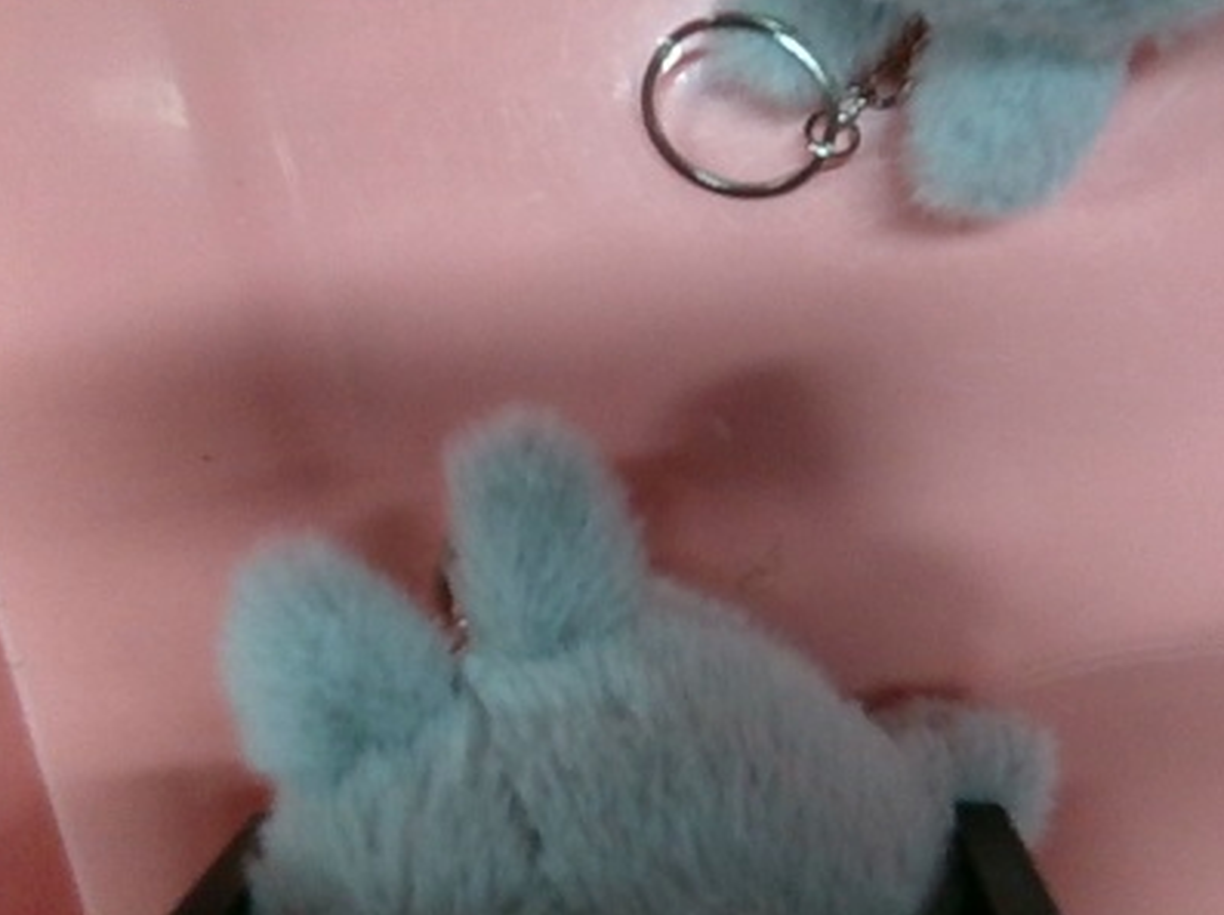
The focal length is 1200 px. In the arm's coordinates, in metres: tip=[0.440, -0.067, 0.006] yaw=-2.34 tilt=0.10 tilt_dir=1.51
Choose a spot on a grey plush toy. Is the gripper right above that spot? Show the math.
Grey plush toy: pixel (608, 882)
Where the gripper would land: (636, 811)
Error right in the image ≈ 0.005 m, after correcting for the viewing angle (in raw pixels, the point is left of the landing spot)
Error up in the image ≈ 0.026 m, after correcting for the viewing angle (in raw pixels, the point is below the landing spot)
Image right, in the arm's axes = (cos(yaw), sin(yaw)) = (cos(-2.34), sin(-2.34)) = (-0.696, -0.718)
Image up, in the arm's axes = (-sin(yaw), cos(yaw)) = (0.718, -0.696)
Move = error right × image right + error up × image up = 0.005 × (-0.696, -0.718) + 0.026 × (0.718, -0.696) = (0.015, -0.022) m
Target = tip + move = (0.440, -0.067) + (0.015, -0.022) = (0.455, -0.089) m
Length of the move = √(0.015² + (-0.022)²) = 0.027 m
Lined up (within 0.02 m)? 0.027 ≥ 0.02, so no
